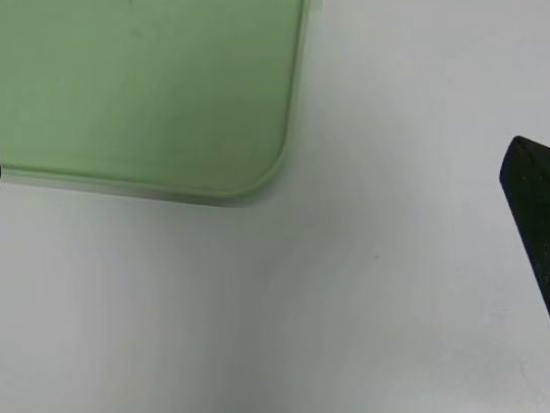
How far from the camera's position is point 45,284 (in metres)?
0.361

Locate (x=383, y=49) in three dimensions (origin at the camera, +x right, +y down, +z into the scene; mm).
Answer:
(55, -81, 349)

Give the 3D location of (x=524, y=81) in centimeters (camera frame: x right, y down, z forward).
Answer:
(11.9, -6.1, 33.4)

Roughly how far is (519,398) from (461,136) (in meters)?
0.123

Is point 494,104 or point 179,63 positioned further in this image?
point 179,63

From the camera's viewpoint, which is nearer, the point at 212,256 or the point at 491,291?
the point at 491,291

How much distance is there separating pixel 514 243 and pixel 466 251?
0.84 inches

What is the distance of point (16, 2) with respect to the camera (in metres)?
0.395

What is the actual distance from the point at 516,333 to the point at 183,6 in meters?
0.242

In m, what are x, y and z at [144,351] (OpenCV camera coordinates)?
(-0.070, 0.076, 0.344)

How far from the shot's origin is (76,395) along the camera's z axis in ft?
1.139

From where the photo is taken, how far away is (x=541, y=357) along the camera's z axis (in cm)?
31.2

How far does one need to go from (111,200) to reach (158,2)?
0.390 ft

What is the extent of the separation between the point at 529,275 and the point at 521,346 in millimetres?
32

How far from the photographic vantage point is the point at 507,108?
1.094 ft

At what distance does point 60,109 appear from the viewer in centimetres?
37.6

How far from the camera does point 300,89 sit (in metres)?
0.353

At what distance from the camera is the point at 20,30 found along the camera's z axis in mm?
391

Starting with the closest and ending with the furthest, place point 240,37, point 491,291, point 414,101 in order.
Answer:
point 491,291, point 414,101, point 240,37

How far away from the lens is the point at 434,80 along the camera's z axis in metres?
0.342

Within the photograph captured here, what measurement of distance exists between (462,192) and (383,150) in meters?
0.043

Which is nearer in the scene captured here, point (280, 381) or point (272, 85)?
point (280, 381)

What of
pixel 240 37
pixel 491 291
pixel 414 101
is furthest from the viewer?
pixel 240 37
